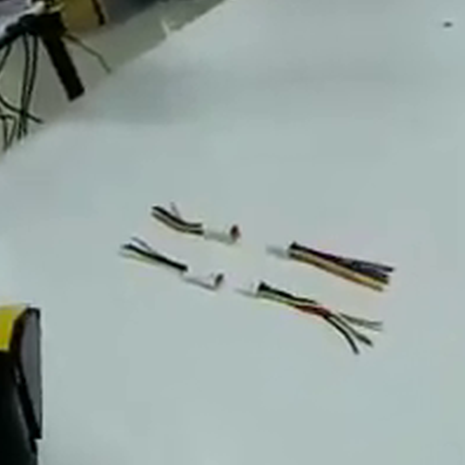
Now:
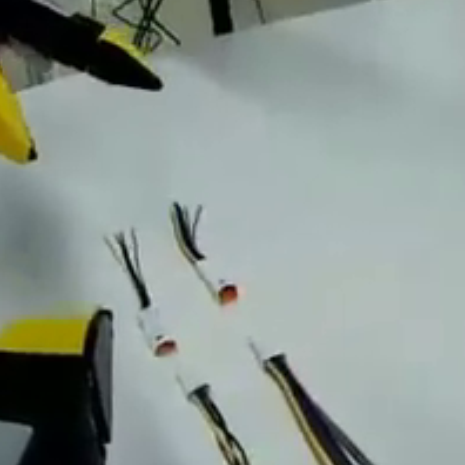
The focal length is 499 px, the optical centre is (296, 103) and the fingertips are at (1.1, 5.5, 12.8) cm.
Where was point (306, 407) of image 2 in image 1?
[332, 259]
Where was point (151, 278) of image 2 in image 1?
[173, 254]
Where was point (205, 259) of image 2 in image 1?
[202, 224]
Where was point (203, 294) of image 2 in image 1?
[215, 245]
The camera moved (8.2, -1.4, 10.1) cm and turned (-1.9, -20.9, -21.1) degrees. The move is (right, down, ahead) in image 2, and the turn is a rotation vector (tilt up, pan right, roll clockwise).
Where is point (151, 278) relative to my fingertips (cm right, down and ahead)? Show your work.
In image 1: (173, 254)
Lens distortion: significant, but it mostly cancels in the depth
Corrected for the turn = (173, 254) rotated by (1.9, 20.9, 21.1) degrees = (313, 212)
Disparity in x = 313 - 151 = 162 px
Pixels from centre = 313 - 296 = 17 px
Depth = (focal length * move right - pixels from centre * move ahead) / disparity = (499 * 8.2 - 17 * 10.1) / 162 = (4091.8 - 171.7) / 162 = 3920.1 / 162 = 24.2 cm
Right of the camera ~ -7.6 cm
Down from the camera ~ 9.2 cm
From the fingertips = (right, down, depth) - fingertips = (-7.6, 9.2, 24.2) - (1.1, 5.5, 12.8) = (-8.7, 3.7, 11.4) cm
If I closed now, would that point be between the fingertips? no
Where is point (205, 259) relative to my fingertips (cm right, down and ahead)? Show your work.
In image 1: (202, 224)
Lens distortion: small
Corrected for the turn = (202, 224) rotated by (1.9, 20.9, 21.1) degrees = (348, 197)
Disparity in x = 348 - 205 = 143 px
Pixels from centre = 348 - 296 = 52 px
Depth = (focal length * move right - pixels from centre * move ahead) / disparity = (499 * 8.2 - 52 * 10.1) / 143 = (4091.8 - 525.2) / 143 = 3566.6 / 143 = 24.9 cm
Right of the camera ~ -4.8 cm
Down from the camera ~ 8.2 cm
From the fingertips = (right, down, depth) - fingertips = (-4.8, 8.2, 24.9) - (1.1, 5.5, 12.8) = (-5.9, 2.7, 12.1) cm
If I closed now, would that point be between the fingertips? no
